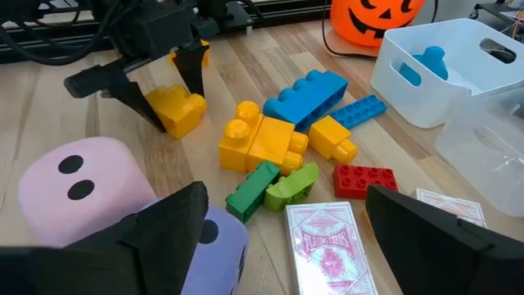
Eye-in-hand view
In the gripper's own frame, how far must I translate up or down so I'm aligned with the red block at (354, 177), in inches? In gripper coordinates, the vertical correction needed to align with the red block at (354, 177) is 2.9 inches down.
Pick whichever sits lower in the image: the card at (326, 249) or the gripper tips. In the image, the card at (326, 249) appears lower than the gripper tips.
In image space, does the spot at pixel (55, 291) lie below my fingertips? Yes.
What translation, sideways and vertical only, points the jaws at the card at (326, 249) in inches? 1.8 inches to the right and 4.4 inches down in the gripper frame.
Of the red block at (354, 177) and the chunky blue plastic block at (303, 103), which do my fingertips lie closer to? My pick is the red block.
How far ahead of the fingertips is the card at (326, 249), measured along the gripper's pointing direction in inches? Roughly 3.8 inches.
